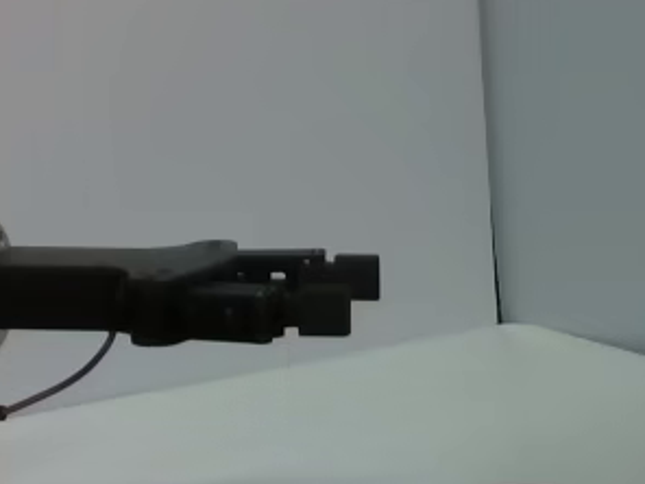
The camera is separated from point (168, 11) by 87.7 cm.
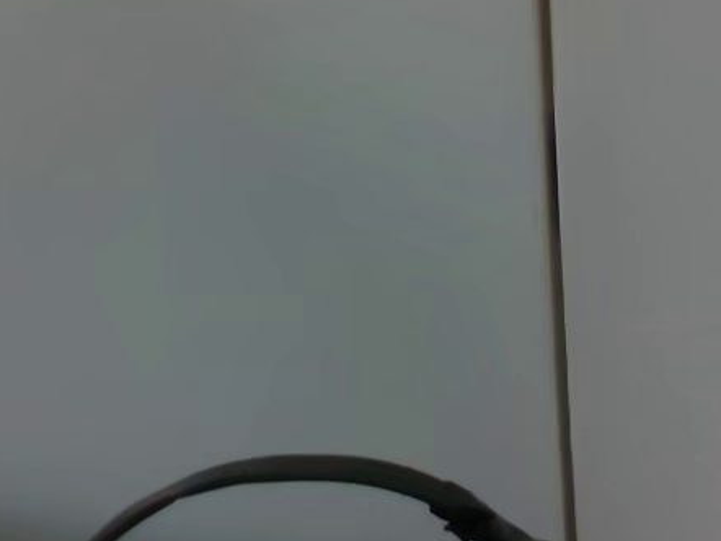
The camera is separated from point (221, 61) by 44.2 cm.
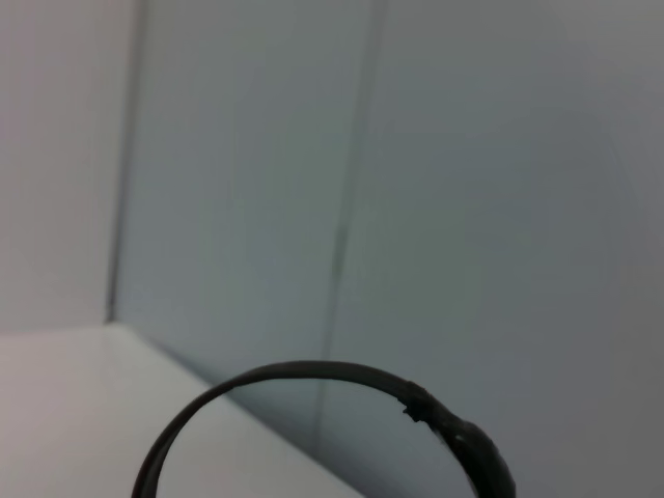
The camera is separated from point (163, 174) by 74.8 cm.
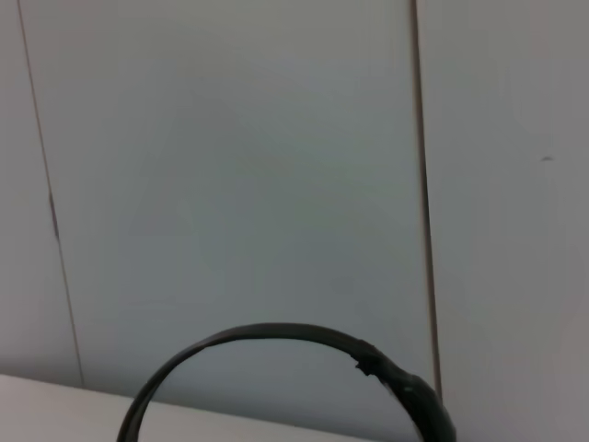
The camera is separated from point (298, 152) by 43.0 cm.
